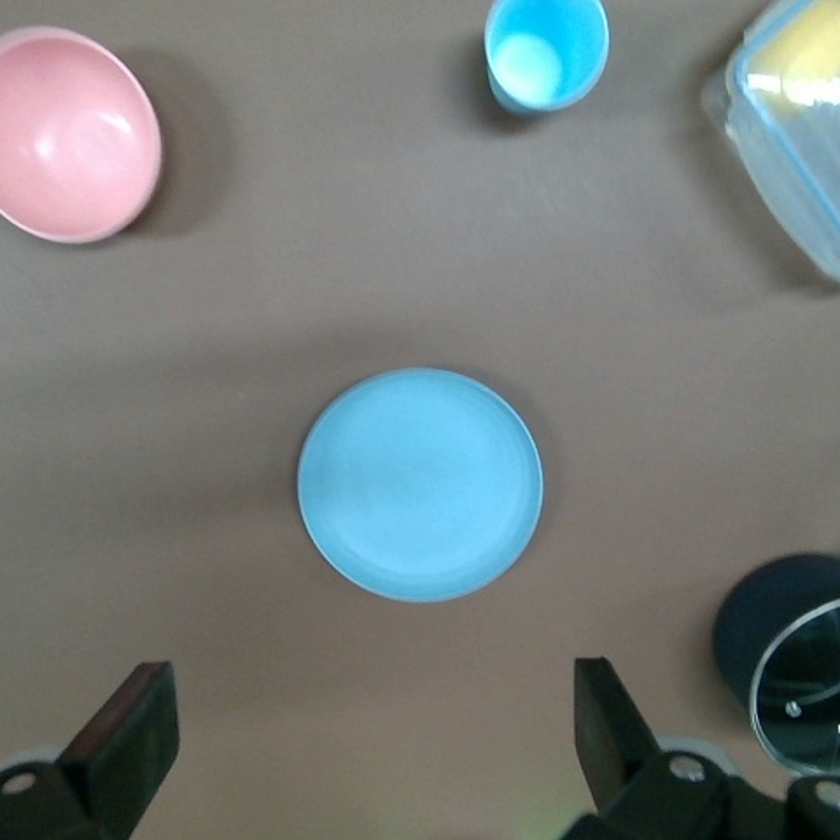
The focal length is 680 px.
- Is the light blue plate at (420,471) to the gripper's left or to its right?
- right
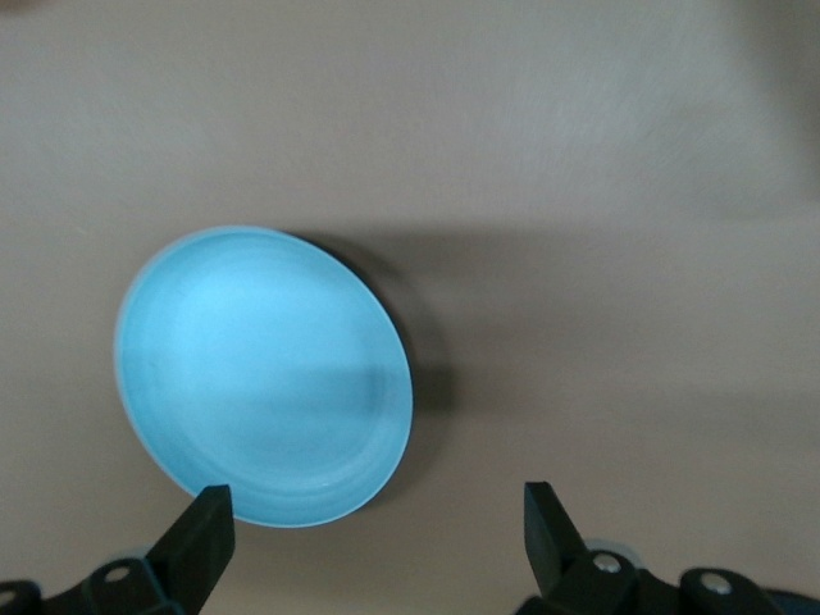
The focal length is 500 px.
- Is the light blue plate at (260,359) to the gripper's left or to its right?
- left
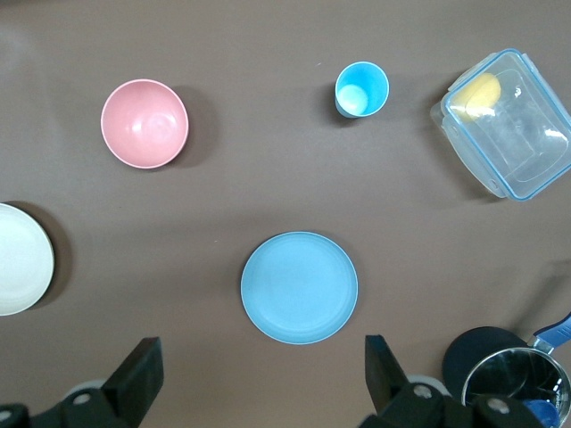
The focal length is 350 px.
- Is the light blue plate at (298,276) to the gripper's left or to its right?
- right
